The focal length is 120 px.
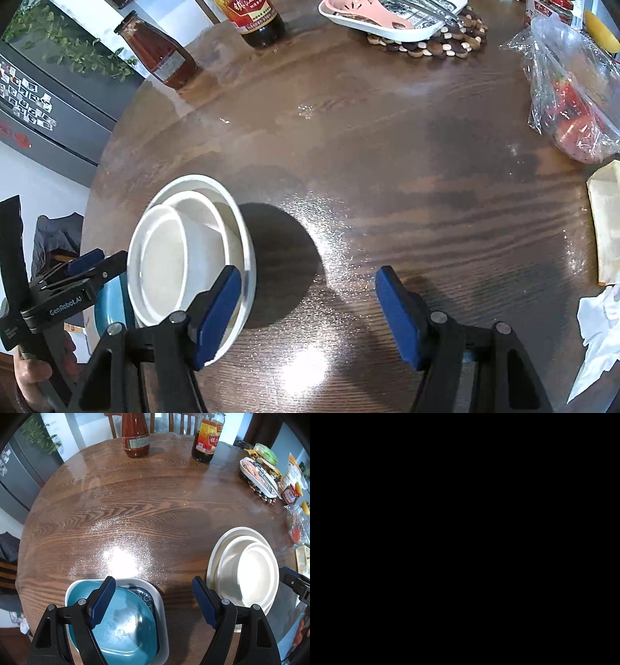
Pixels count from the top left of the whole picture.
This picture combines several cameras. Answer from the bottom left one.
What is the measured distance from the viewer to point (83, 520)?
199mm

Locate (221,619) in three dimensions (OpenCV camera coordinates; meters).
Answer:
(0.042, 0.046, 0.054)

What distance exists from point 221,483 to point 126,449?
255 millimetres

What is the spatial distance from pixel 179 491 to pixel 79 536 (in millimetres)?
210

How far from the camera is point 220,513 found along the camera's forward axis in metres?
0.200

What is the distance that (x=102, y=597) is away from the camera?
8.1cm

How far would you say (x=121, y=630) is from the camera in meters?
0.126

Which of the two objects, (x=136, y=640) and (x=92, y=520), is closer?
(x=136, y=640)

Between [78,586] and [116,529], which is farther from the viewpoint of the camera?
[116,529]

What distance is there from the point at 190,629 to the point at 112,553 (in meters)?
0.170

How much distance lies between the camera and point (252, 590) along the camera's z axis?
0.342ft

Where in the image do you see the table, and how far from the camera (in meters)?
(135, 500), 0.209 meters

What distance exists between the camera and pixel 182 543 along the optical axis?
183mm

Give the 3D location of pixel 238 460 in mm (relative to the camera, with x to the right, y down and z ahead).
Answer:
(330, -333, 285)

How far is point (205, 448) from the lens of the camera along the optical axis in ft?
0.677

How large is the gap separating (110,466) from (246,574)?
0.360 meters

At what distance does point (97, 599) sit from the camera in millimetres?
75

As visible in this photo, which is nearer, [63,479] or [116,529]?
[116,529]

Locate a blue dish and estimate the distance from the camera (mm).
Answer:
[124, 622], 129 mm

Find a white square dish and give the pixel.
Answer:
(161, 607)
